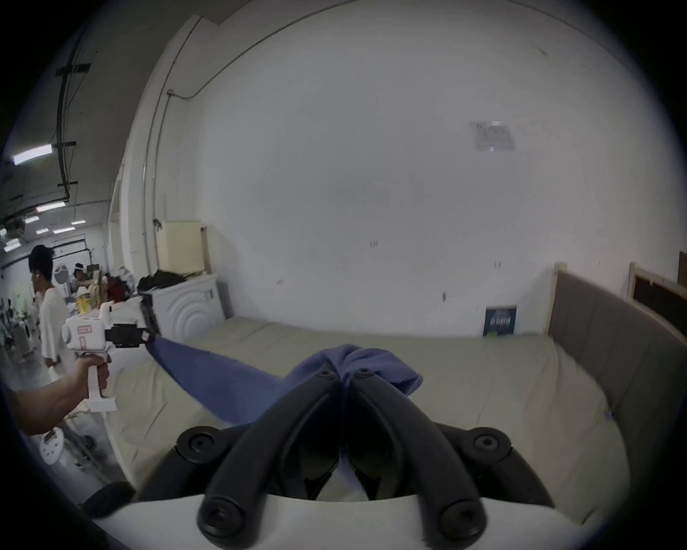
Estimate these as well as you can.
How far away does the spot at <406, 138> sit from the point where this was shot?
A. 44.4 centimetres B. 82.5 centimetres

B

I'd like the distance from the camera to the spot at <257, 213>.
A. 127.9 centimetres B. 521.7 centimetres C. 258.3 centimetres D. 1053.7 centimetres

A

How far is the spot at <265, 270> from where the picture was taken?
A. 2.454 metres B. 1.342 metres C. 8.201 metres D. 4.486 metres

B

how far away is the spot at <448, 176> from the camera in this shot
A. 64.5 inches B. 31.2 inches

B

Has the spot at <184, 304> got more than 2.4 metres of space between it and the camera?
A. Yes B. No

B

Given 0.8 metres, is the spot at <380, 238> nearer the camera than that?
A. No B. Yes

A

